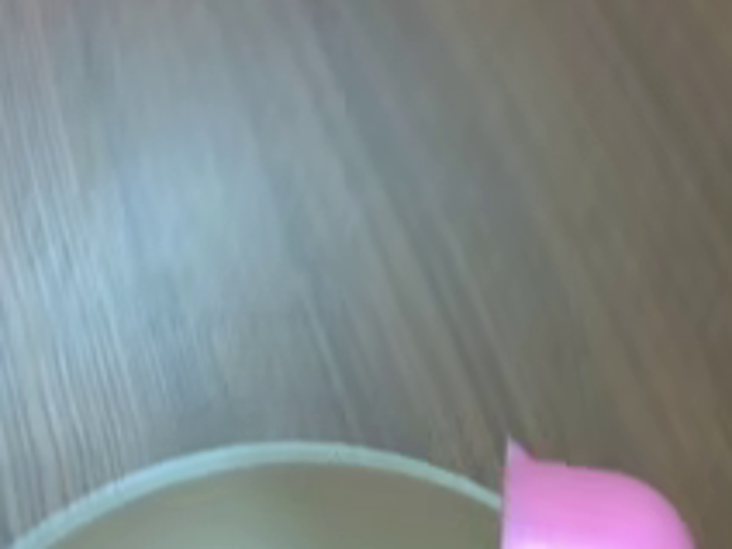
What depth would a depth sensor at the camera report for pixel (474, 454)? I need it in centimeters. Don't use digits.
thirty-eight centimetres

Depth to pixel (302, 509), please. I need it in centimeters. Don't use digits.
twenty-six centimetres

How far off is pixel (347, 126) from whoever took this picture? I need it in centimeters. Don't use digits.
forty-four centimetres

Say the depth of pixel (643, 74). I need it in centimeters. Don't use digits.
fifty centimetres

